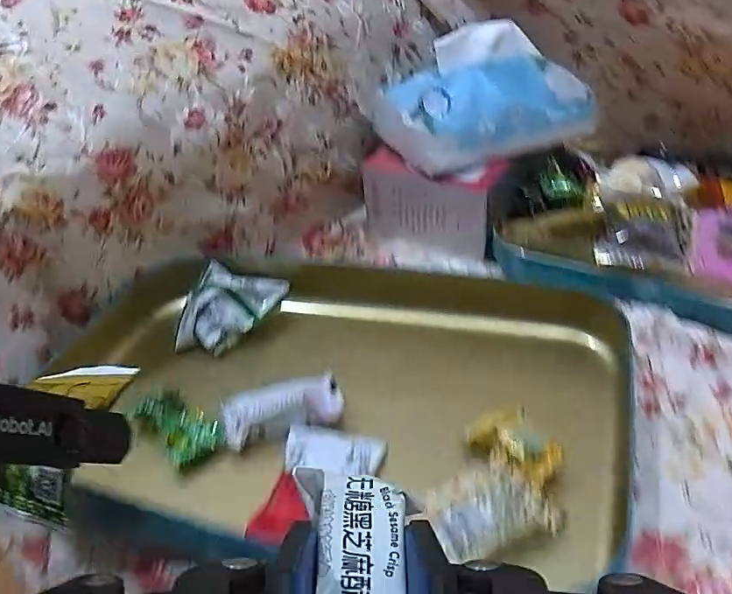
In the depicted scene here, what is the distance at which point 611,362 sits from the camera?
345 millimetres

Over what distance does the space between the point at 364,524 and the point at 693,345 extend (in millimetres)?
293

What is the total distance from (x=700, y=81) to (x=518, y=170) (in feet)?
0.58

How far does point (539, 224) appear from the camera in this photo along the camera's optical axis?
432 millimetres

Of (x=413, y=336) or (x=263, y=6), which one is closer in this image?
(x=413, y=336)

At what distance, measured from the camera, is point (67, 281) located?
369mm

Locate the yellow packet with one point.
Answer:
(32, 478)

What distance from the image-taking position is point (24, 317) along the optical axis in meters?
0.35

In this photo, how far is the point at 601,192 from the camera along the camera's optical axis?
1.379 feet

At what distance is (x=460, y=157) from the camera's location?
1.449 feet

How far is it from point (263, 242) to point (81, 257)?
0.504 feet

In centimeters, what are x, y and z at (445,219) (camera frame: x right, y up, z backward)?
(5.6, 5.6, -46.0)

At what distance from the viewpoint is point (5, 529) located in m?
0.35

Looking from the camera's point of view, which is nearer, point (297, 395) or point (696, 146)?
point (297, 395)

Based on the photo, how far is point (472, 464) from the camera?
0.30 metres

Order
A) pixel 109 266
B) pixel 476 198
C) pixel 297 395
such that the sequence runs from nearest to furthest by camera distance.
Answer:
pixel 297 395 → pixel 109 266 → pixel 476 198

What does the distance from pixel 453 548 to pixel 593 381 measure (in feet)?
0.47

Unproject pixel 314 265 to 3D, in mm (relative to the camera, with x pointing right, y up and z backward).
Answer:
(-32, 20, -414)

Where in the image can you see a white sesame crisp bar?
(358, 583)
